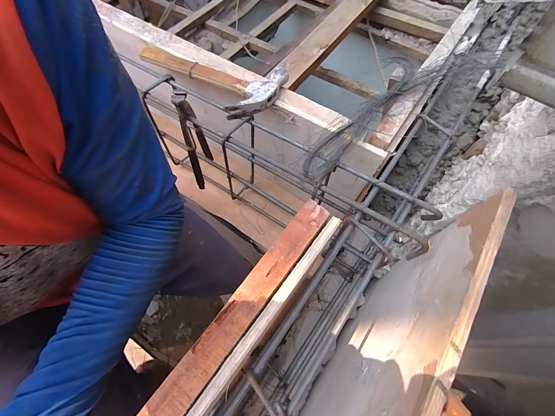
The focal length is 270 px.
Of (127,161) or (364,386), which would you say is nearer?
(127,161)

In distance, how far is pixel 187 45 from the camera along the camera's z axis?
0.520 m

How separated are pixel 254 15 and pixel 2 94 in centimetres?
207.4

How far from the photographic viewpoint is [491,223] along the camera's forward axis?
27.9 centimetres

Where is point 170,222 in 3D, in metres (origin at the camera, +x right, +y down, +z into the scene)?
(-0.122, 0.016, 0.309)

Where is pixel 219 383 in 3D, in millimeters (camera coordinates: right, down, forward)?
(-53, 162, 248)

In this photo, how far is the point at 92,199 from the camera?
0.234 metres

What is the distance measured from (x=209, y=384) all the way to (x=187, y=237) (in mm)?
330

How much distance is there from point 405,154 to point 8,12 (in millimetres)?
617

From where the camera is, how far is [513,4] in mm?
592

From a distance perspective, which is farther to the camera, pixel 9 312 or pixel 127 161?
pixel 9 312

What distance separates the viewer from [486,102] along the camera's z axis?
1.884 feet

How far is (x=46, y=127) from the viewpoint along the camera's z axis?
0.163 metres

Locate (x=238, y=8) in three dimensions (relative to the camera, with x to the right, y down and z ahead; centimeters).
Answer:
(-25.4, -129.8, 175.6)

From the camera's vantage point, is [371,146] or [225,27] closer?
[371,146]

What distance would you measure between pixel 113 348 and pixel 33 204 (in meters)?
0.154

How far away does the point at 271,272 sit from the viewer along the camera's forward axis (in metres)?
0.292

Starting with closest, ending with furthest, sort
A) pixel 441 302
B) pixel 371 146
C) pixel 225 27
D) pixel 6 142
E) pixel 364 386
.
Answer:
pixel 6 142 → pixel 441 302 → pixel 364 386 → pixel 371 146 → pixel 225 27

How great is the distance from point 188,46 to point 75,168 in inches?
16.71

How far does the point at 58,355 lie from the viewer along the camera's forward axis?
9.30 inches

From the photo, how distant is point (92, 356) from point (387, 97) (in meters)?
0.505

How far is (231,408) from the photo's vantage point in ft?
0.921

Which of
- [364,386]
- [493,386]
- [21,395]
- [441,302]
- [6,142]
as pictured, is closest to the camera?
[6,142]
